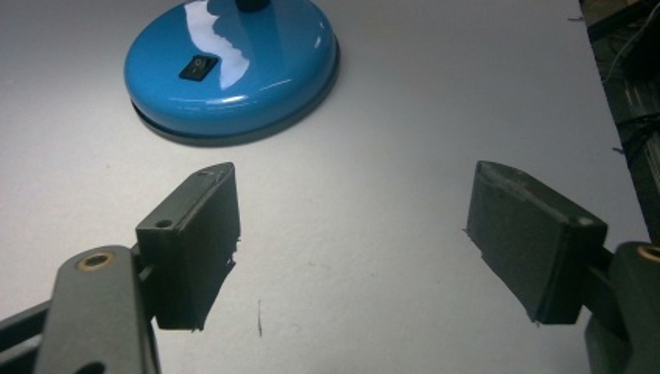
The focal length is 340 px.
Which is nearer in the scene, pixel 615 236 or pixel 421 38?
pixel 615 236

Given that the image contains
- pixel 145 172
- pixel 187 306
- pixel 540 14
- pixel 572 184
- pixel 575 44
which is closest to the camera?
pixel 187 306

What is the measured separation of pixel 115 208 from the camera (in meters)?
0.178

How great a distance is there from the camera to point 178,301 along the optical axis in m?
0.073

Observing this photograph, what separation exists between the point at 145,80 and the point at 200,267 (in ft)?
0.555

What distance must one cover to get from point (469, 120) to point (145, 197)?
18.6 centimetres

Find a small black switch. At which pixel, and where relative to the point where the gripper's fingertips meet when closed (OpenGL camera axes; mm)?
(198, 67), offset (-86, 79, -86)

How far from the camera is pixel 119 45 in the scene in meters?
0.263

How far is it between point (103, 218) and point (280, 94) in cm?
11.5

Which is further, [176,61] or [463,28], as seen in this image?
[463,28]

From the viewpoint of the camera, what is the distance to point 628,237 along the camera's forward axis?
0.491ft

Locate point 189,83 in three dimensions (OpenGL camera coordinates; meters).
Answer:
(-0.081, 0.060, -0.195)

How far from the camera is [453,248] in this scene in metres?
0.153

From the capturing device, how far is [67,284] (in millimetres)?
61

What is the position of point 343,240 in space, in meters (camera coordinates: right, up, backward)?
(0.007, -0.025, -0.159)

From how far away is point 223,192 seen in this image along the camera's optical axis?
90mm

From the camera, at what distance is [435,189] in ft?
0.560

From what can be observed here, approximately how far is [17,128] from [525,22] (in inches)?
14.01
